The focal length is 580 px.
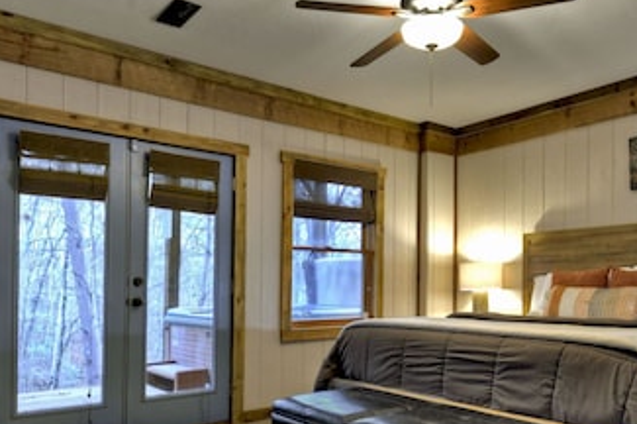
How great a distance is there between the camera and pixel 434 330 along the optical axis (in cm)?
297

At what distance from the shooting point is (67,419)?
356cm

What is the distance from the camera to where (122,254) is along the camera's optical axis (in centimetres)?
383

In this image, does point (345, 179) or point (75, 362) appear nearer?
point (75, 362)

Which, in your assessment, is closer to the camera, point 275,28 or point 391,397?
point 391,397

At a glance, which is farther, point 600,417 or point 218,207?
point 218,207

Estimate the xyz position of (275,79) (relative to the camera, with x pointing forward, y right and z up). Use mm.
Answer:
(4575, -323, 1000)

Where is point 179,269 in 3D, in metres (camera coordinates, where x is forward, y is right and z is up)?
(4.10, -0.98, -0.42)

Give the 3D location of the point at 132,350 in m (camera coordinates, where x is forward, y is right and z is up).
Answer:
(3.82, -1.23, -0.93)

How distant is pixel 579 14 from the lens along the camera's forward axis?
11.1 feet

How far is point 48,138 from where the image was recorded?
3654mm

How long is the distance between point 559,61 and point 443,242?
85.9 inches

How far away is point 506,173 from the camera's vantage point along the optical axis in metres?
5.35

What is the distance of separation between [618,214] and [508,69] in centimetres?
145

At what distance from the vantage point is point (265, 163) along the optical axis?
15.2ft

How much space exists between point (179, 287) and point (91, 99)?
1.37 metres

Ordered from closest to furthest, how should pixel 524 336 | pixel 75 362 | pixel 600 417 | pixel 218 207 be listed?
1. pixel 600 417
2. pixel 524 336
3. pixel 75 362
4. pixel 218 207

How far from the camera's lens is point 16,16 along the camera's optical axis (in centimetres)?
360

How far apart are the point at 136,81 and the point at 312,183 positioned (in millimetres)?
1596

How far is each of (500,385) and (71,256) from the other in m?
2.68

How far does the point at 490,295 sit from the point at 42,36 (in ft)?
13.3

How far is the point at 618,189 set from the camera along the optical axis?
4.49 meters

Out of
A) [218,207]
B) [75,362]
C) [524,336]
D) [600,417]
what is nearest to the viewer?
[600,417]
